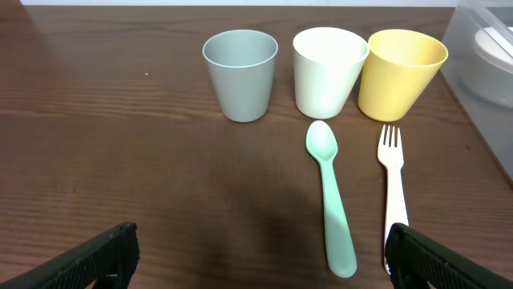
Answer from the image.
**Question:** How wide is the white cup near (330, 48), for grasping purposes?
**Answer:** 6.6 centimeters

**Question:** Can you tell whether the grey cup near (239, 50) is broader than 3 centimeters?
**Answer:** yes

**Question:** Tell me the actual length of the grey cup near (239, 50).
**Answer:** 10.2 centimeters

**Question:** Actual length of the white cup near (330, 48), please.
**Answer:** 10.0 centimeters

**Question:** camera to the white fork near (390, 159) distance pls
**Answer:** 26.9 centimeters

